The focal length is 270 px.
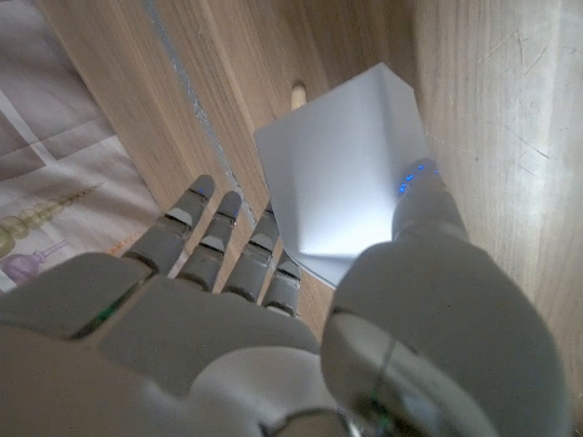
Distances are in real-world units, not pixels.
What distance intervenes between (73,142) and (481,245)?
25.05 inches

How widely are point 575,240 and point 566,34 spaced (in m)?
0.163

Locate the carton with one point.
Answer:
[343, 170]

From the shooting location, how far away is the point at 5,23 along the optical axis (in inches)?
15.76

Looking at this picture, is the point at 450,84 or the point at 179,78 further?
the point at 179,78

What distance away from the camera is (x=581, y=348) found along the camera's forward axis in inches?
12.54

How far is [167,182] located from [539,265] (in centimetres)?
55.3

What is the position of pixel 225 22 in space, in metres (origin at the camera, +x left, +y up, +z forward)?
(0.074, 0.200, 0.301)

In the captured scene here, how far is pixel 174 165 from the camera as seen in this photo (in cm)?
48.2

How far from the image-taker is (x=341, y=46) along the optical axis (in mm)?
265

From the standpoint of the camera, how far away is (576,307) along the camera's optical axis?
0.977ft

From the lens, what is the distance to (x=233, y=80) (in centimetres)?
33.4

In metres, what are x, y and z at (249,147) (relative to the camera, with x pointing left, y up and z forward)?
(0.060, 0.092, 0.380)

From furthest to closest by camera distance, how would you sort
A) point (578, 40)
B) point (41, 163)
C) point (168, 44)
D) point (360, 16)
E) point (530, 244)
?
point (41, 163) → point (168, 44) → point (530, 244) → point (360, 16) → point (578, 40)

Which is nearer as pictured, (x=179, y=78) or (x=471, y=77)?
(x=471, y=77)

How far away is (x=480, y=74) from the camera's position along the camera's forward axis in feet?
0.768

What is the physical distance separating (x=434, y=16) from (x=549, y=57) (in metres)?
0.084

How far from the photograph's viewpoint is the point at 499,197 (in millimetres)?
275
